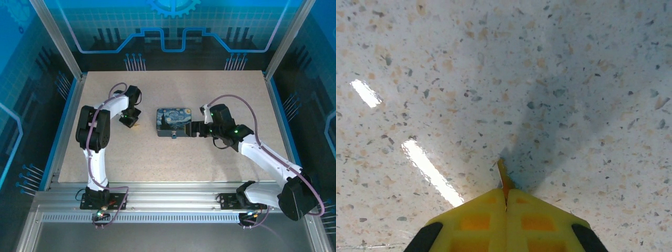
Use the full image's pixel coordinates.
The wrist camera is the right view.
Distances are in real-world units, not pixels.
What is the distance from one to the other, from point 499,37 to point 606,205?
0.090 m

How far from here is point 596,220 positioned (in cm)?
10.2

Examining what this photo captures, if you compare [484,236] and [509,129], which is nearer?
[484,236]

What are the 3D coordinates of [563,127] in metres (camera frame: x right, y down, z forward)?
(0.024, 0.001, 0.084)

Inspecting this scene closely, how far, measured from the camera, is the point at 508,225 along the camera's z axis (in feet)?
0.203

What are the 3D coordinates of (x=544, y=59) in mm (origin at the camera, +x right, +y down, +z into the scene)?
(15, -24, 74)

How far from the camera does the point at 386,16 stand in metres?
0.068

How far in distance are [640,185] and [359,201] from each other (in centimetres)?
13.2

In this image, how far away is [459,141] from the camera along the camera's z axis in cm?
8.5

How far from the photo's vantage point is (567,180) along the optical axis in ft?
0.304

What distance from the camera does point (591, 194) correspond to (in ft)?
0.314

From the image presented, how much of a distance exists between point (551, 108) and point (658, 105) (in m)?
0.043

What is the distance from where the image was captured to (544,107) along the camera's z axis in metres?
0.080

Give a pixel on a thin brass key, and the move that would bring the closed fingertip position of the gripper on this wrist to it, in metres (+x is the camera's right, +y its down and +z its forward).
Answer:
(505, 178), offset (-0.001, -0.011, -0.003)

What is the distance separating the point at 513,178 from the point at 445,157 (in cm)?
3.1

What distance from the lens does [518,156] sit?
0.088 meters

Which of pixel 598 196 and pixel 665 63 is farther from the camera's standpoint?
pixel 598 196
